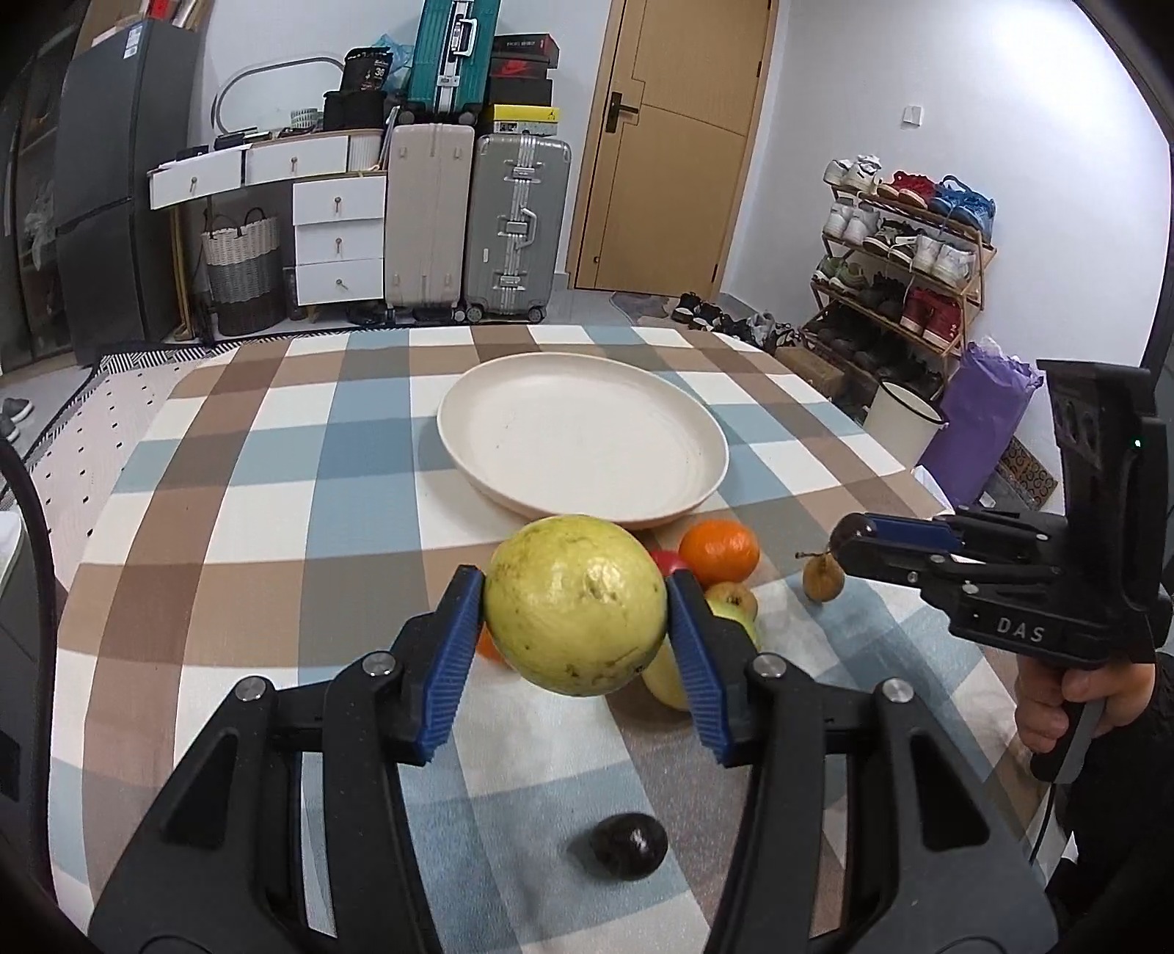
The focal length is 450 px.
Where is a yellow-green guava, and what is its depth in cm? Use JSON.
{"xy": [577, 604], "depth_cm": 9.9}
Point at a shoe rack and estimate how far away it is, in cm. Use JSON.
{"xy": [903, 250], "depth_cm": 108.5}
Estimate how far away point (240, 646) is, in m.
0.154
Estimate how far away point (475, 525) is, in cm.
24.8
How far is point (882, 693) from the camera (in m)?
0.060
